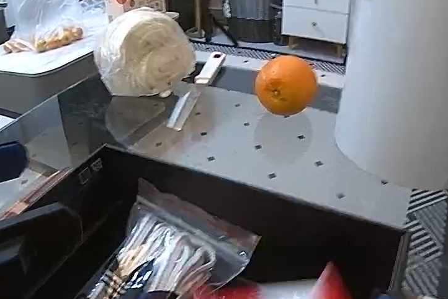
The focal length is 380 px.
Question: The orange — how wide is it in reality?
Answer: 62 mm

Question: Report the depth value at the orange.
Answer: 367 mm

